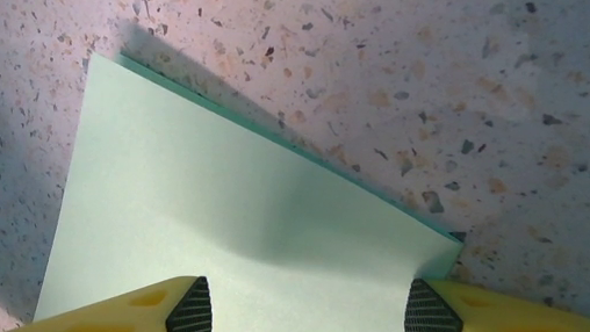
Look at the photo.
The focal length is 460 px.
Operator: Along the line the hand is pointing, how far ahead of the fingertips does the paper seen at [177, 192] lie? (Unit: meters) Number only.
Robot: 0.032
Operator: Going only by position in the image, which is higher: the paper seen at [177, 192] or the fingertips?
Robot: the paper seen at [177, 192]
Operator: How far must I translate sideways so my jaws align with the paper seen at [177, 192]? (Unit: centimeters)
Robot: 3.5 left
